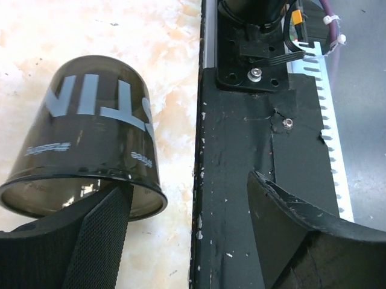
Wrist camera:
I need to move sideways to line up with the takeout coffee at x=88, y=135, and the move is 49 mm left.
